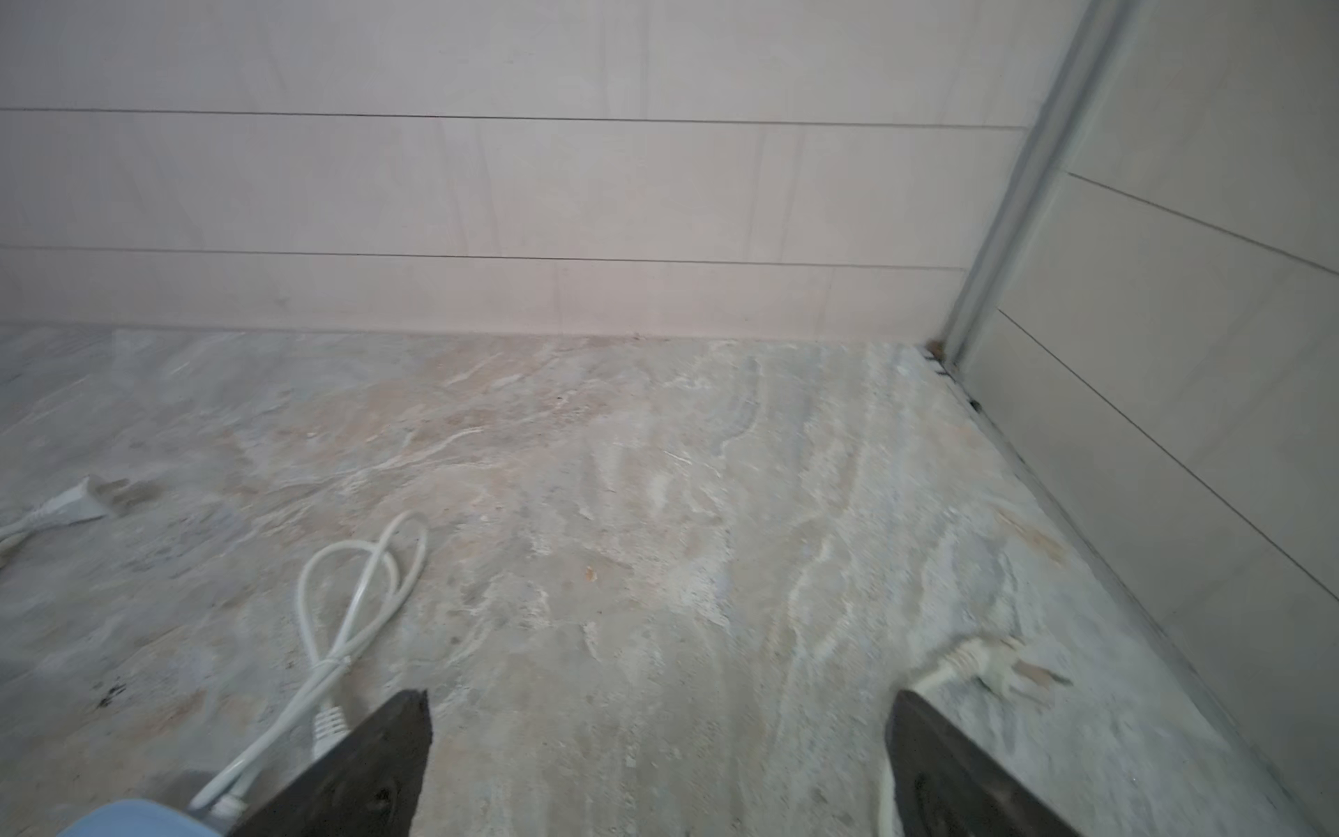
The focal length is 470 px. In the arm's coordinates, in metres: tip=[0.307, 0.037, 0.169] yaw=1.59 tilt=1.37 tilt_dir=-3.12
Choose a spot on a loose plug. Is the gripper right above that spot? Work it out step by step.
Loose plug: pixel (971, 663)
Spot straight below the gripper: below the image
Offset right in the image ≈ 0.177 m
Offset up in the image ≈ 0.089 m
Image right, in the arm's axes = (cos(yaw), sin(yaw)) = (cos(1.59), sin(1.59)) = (-0.019, 1.000)
Image up, in the arm's axes = (-sin(yaw), cos(yaw)) = (-1.000, -0.019)
Move = offset right × image right + offset up × image up = 0.177 × (-0.019, 1.000) + 0.089 × (-1.000, -0.019) = (-0.092, 0.175) m
Target = tip + move = (0.307, 0.037) + (-0.092, 0.175) = (0.215, 0.212) m
Length of the move = √((-0.092)² + 0.175²) = 0.198 m
Lined up (within 0.02 m)? 0.198 ≥ 0.02, so no
